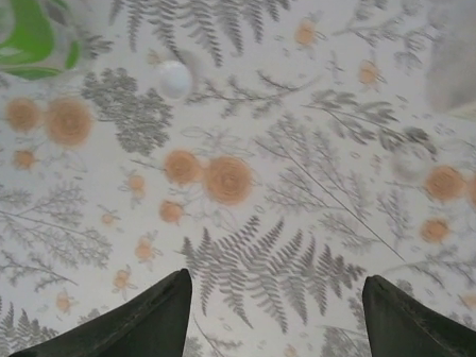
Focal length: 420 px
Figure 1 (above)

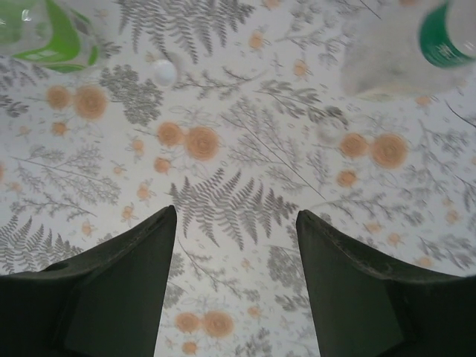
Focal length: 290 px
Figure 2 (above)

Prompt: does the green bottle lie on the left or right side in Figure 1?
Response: Left.

